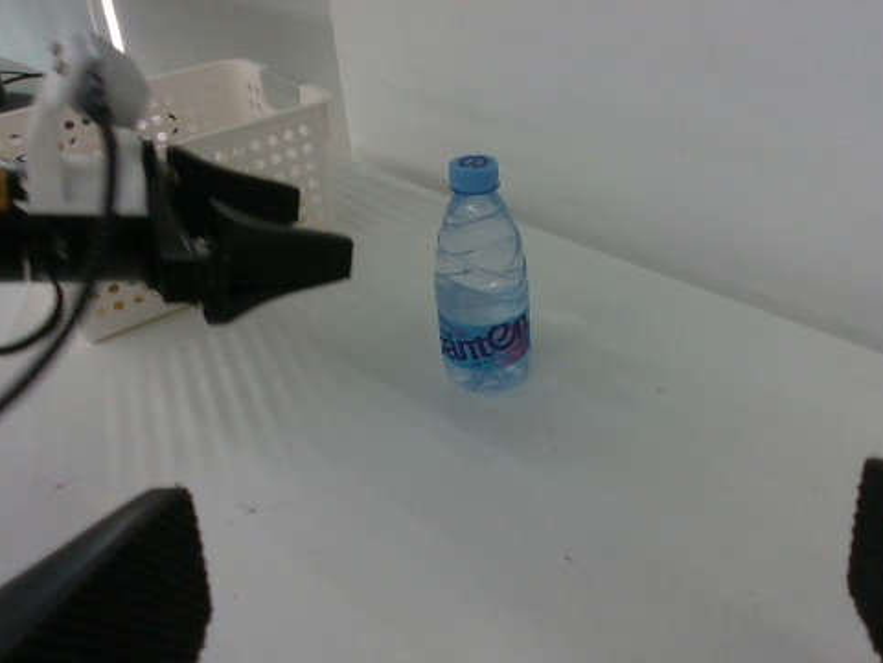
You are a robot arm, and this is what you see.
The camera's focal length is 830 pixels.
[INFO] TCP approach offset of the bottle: 42.3 centimeters
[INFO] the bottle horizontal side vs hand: Left
